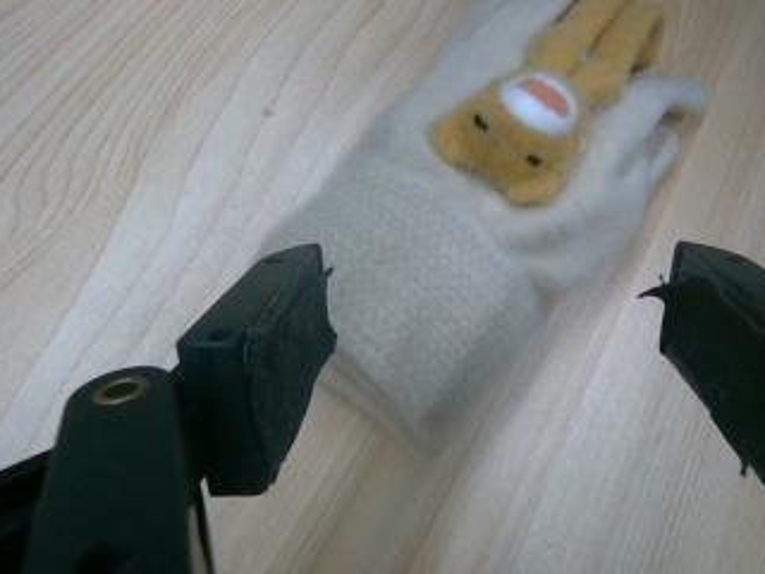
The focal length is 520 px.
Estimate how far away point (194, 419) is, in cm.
7.1
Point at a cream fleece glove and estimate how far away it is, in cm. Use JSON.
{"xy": [455, 264], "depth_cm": 14.2}
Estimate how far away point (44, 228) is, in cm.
16.4
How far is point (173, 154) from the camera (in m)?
0.181
